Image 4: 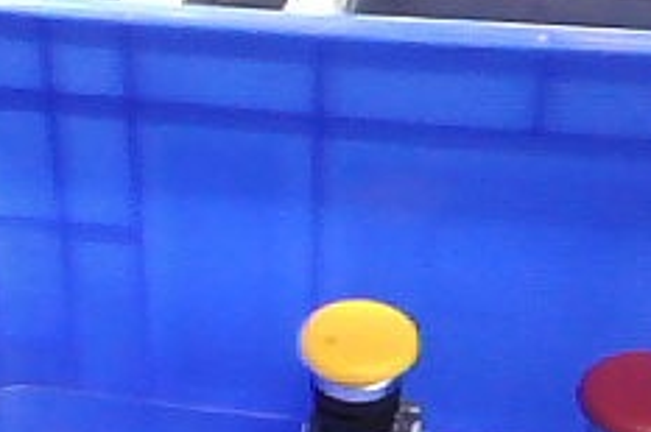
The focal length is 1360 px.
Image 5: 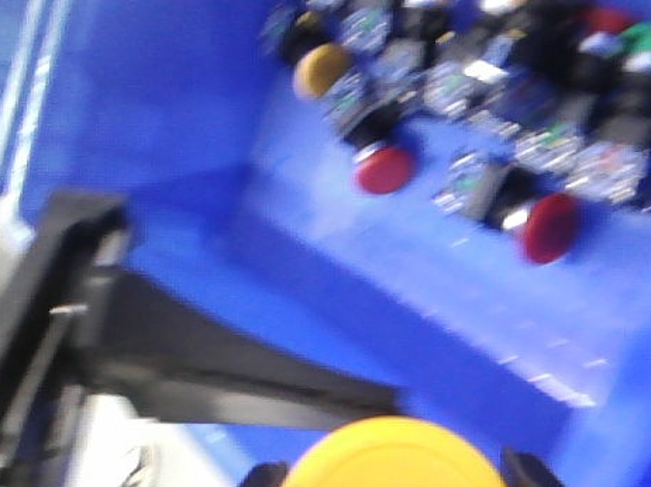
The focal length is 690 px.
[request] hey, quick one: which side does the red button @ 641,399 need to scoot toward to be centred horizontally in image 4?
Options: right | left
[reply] left
